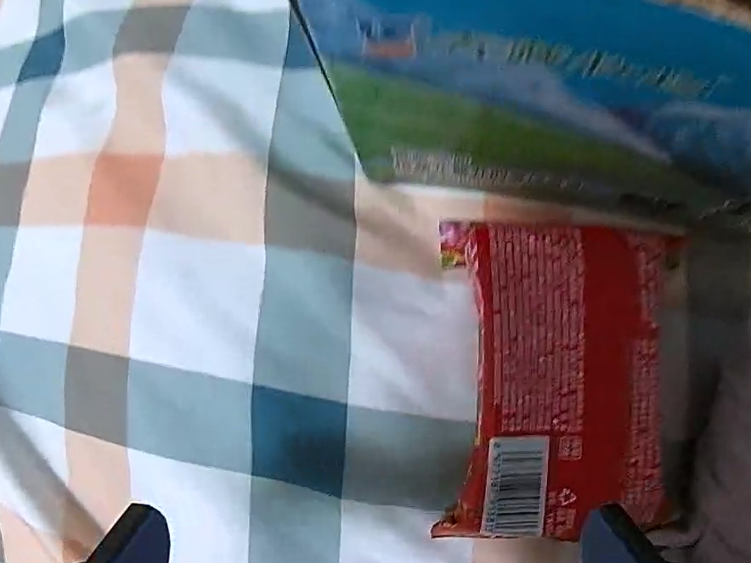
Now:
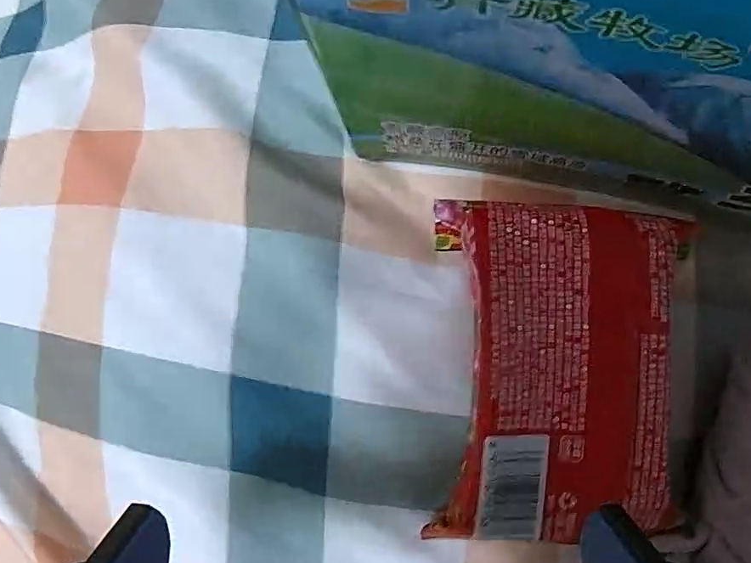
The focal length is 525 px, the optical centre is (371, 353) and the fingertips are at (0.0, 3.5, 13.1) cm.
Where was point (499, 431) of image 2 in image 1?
[502, 433]
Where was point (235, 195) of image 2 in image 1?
[254, 216]
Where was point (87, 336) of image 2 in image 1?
[114, 349]
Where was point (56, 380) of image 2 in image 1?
[84, 391]
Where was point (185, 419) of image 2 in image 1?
[210, 428]
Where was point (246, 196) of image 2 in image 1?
[265, 217]
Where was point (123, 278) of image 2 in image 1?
[148, 295]
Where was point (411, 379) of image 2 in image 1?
[421, 386]
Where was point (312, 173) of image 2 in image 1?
[325, 196]
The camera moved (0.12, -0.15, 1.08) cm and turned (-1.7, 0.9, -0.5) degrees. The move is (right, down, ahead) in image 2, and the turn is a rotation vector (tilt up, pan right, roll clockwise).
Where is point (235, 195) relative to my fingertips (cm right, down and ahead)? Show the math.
In image 1: (254, 216)
Lens distortion: too large to triangulate
Estimated depth ≈ 14.2 cm
Right of the camera ≈ -3.9 cm
Down from the camera ≈ -4.5 cm
Offset = (right, down, depth) - fingertips = (-3.9, -4.5, 14.2) - (0.0, 3.5, 13.1) = (-3.9, -8.0, 1.1) cm
Between the fingers? no
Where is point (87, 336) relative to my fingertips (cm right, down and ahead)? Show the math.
In image 1: (114, 349)
Lens distortion: too large to triangulate
Estimated depth ≈ 14.5 cm
Right of the camera ≈ -8.8 cm
Down from the camera ≈ -0.5 cm
Offset = (right, down, depth) - fingertips = (-8.8, -0.5, 14.5) - (0.0, 3.5, 13.1) = (-8.8, -4.0, 1.4) cm
Between the fingers? no
